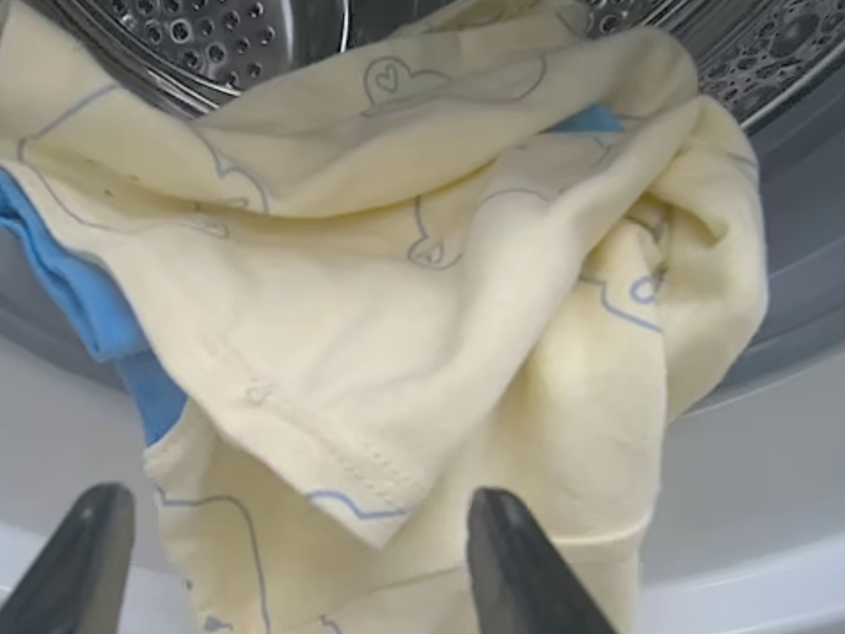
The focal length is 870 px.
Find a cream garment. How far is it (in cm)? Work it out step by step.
Location: (446, 288)
Endpoints: (173, 561), (764, 274)
Apparent span = √((764 − 173)² + (561 − 274)²) = 657 px
Real span ≈ 14.4 cm
Depth = focal length × real span ÷ apparent span = 870 × 14.4 ÷ 657 = 19.1 cm
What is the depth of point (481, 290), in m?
0.18
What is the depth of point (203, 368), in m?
0.17
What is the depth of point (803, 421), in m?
0.22
